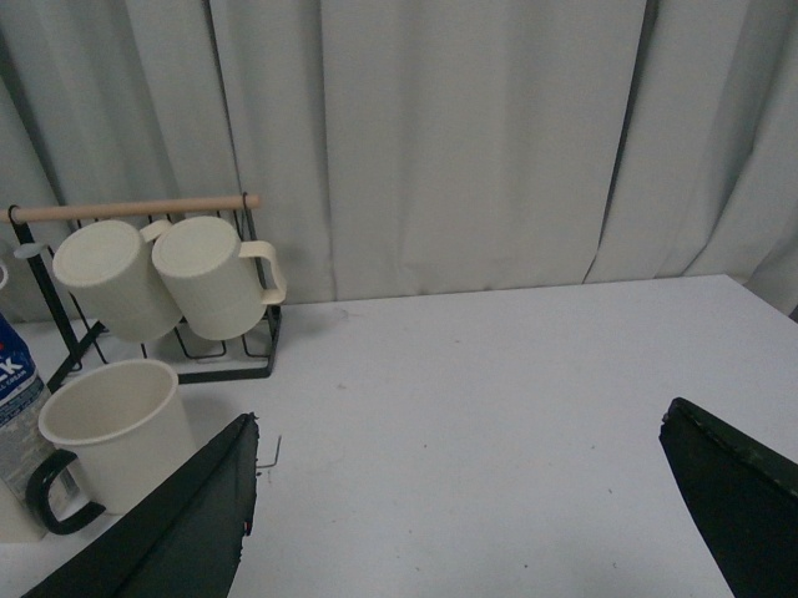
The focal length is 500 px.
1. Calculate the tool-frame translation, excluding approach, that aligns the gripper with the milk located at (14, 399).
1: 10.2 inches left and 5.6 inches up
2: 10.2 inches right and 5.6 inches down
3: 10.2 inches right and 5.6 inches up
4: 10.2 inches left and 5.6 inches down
4
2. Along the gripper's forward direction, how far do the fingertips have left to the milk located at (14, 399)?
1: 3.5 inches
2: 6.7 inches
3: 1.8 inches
2
